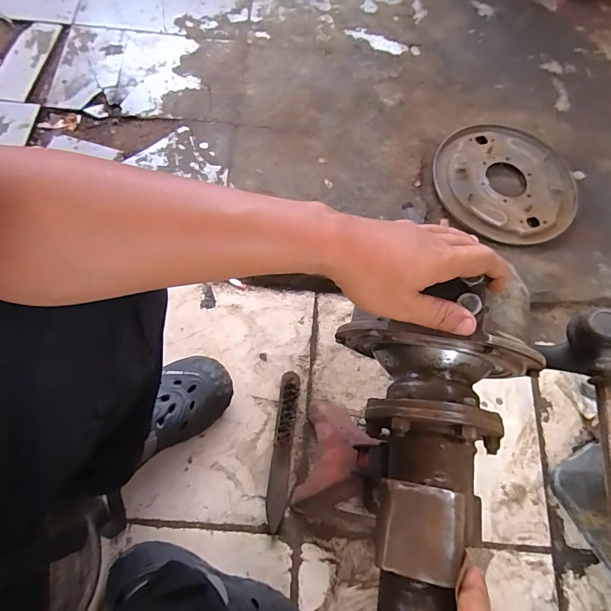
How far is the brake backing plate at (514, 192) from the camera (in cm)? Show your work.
Opposite edges: (433, 182), (577, 183)
Real size across the view ≈ 30.9 cm
Apparent size = √((577 - 433)² + (183 - 182)²) = 144 px
Focal length ≈ 400 px
Depth = focal length · real size / apparent size = 400 · 30.9 / 144 = 85.8 cm
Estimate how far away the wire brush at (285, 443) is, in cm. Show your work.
Opposite edges: (290, 371), (274, 535)
Real size across the view ≈ 26.3 cm
Apparent size = √((290 - 274)² + (535 - 371)²) = 165 px
Depth = focal length · real size / apparent size = 400 · 26.3 / 165 = 63.8 cm
